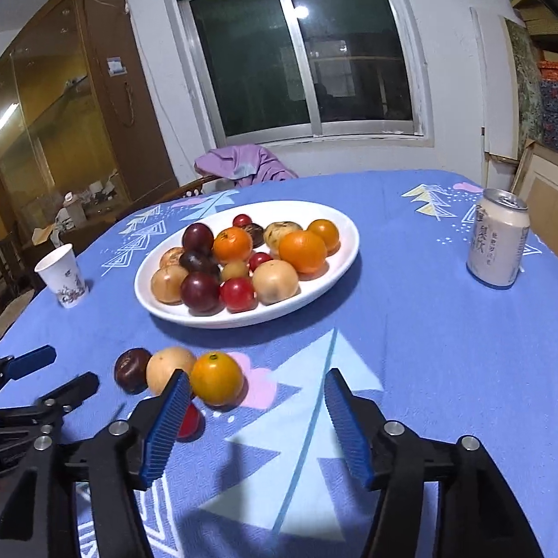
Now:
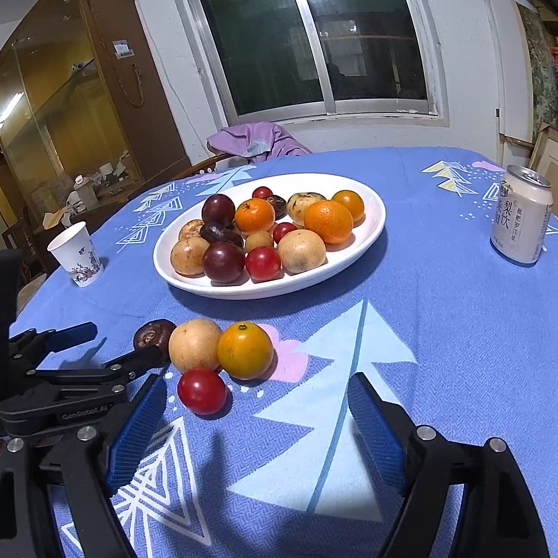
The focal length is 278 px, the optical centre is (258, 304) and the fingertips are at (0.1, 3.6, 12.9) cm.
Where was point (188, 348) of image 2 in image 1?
[163, 375]
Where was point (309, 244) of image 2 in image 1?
[281, 275]
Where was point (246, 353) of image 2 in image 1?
[217, 381]
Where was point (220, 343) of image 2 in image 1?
[193, 371]
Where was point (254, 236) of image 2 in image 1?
[231, 266]
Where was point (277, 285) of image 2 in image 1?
[250, 316]
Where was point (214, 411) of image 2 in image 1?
[187, 434]
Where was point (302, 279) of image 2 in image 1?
[274, 309]
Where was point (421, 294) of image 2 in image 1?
[392, 321]
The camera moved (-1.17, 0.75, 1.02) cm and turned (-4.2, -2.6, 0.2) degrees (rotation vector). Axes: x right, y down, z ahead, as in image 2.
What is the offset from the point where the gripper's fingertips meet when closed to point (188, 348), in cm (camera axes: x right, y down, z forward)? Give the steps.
Match in image 1: (163, 375)
Lens distortion: too large to triangulate
Estimated depth ~ 18.6 cm
Right of the camera ~ -4.9 cm
Down from the camera ~ 3.0 cm
Offset = (right, down, depth) - fingertips = (-4.9, 3.0, 18.6) - (0.1, 3.6, 12.9) = (-5.0, -0.6, 5.7) cm
Between the fingers? no
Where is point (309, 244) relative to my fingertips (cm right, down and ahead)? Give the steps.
Match in image 1: (281, 275)
Lens distortion: too large to triangulate
Estimated depth ~ 22.6 cm
Right of the camera ~ 4.3 cm
Down from the camera ~ -5.0 cm
Offset = (right, down, depth) - fingertips = (4.3, -5.0, 22.6) - (0.1, 3.6, 12.9) = (4.2, -8.6, 9.7) cm
Between the fingers? no
